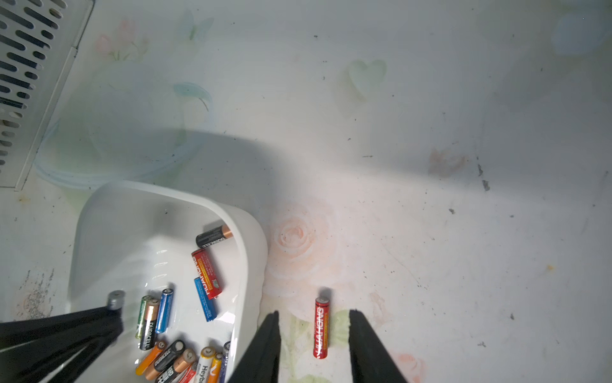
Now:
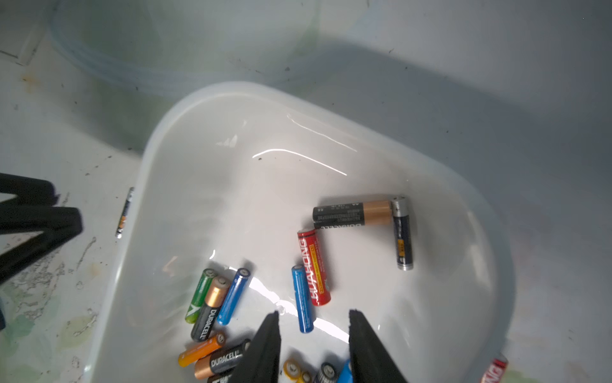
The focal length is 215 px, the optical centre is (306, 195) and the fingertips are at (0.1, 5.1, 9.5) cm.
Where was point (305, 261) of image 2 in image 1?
[198, 271]
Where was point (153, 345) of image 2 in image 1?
[113, 358]
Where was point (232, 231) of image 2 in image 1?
[156, 264]
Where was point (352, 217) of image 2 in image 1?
[216, 234]
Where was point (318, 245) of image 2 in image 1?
[205, 258]
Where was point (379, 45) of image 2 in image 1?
[218, 130]
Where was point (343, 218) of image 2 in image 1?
[211, 237]
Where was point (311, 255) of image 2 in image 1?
[200, 266]
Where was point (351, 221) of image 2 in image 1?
[217, 237]
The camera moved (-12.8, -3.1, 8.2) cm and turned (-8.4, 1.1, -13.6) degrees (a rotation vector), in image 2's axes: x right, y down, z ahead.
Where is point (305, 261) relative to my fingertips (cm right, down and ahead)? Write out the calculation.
Match in image 1: (198, 271)
Lens distortion: small
With the camera's turn undone = (198, 271) rotated by (8.4, -1.1, 13.6) degrees = (185, 211)
Shift in x = 185 − 305 = -120 px
Pixels from centre = 185 − 306 = -121 px
Depth = (focal length × move right − pixels from centre × move ahead) / shift = (215 × (-12.8) − (-121) × 8.2) / (-120) = (-2752 − (-992.2)) / (-120) = -1759.8 / (-120) = 14.7 cm
Right of the camera ≈ 0.0 cm
Down from the camera ≈ 4.2 cm
From the fingertips = (right, down, depth) − fingertips = (0.0, 4.2, 14.7) − (0.1, 5.1, 9.5) = (-0.1, -0.9, 5.2) cm
If I closed now, would that point be between the fingertips? no
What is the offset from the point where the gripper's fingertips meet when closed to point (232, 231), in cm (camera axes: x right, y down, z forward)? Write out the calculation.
Match in image 1: (156, 264)
Lens distortion: small
With the camera's turn undone = (156, 264) rotated by (8.4, -1.1, 13.6) degrees = (145, 195)
Shift in x = 145 − 232 = -87 px
Pixels from centre = 145 − 306 = -161 px
Depth = (focal length × move right − pixels from centre × move ahead) / shift = (215 × (-12.8) − (-161) × 8.2) / (-87) = (-2752 − (-1320.2)) / (-87) = -1431.8 / (-87) = 16.5 cm
Right of the camera ≈ -5.6 cm
Down from the camera ≈ 2.5 cm
From the fingertips = (right, down, depth) − fingertips = (-5.6, 2.5, 16.5) − (0.1, 5.1, 9.5) = (-5.7, -2.6, 7.0) cm
If I closed now, would that point be between the fingertips? no
